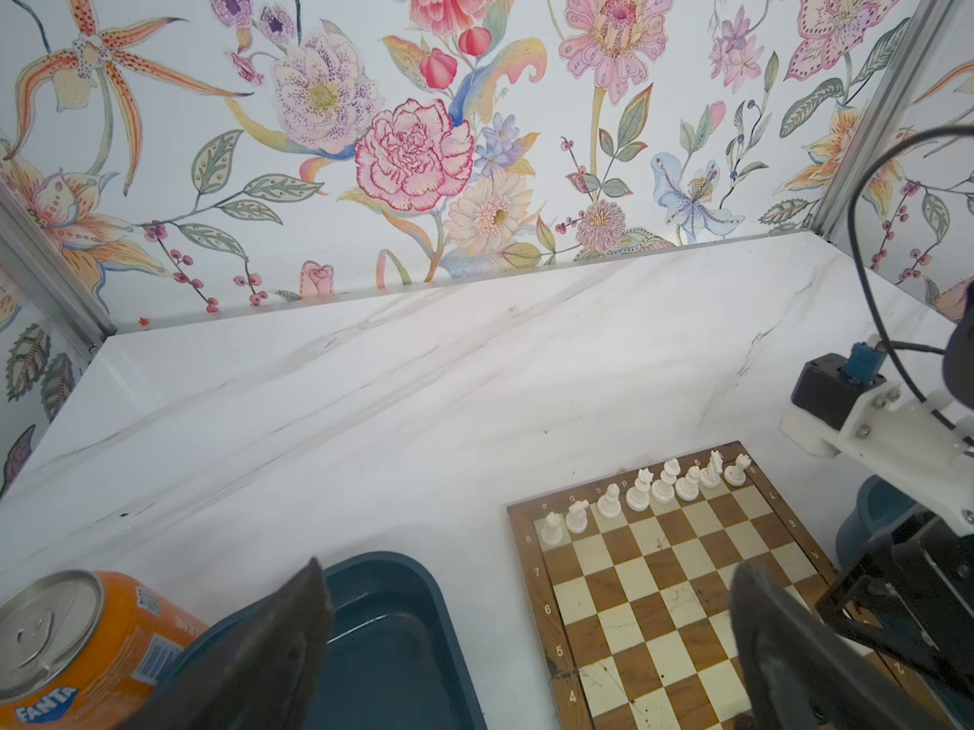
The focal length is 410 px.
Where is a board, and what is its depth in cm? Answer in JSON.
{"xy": [627, 586], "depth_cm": 31.3}
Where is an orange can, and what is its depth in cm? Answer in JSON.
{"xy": [63, 662], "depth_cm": 18.9}
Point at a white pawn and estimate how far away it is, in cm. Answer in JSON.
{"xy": [579, 518], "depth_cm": 34.3}
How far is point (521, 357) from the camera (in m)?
0.509
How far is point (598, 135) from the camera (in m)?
0.605
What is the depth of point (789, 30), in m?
0.586
